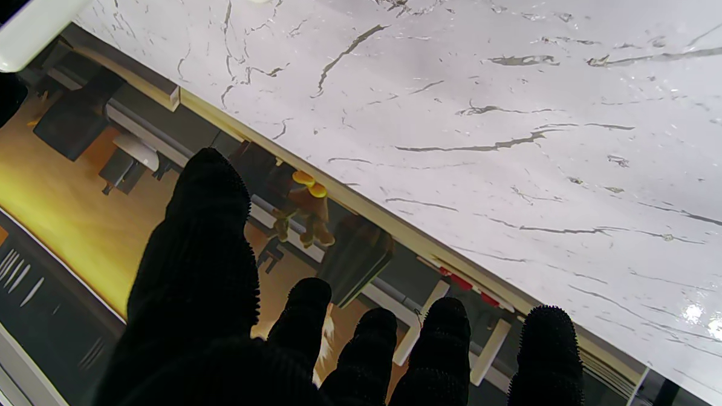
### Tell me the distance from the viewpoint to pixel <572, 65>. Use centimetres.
12.8 centimetres.

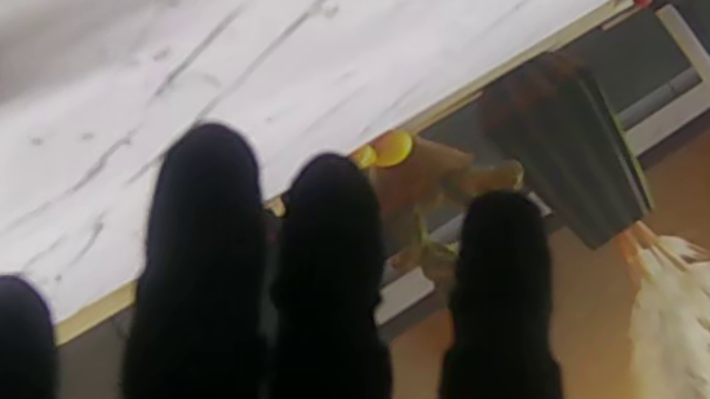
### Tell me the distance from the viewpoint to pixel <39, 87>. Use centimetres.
13.7 centimetres.

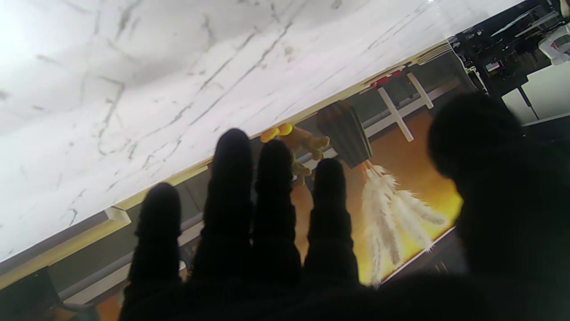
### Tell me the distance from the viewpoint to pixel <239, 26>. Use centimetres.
12.6 centimetres.

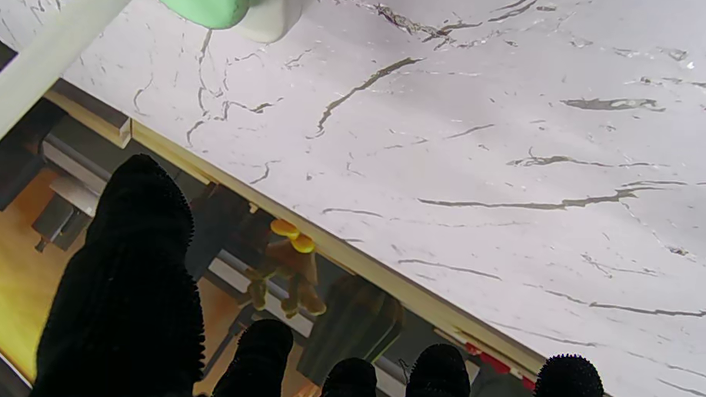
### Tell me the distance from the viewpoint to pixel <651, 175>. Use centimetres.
15.3 centimetres.

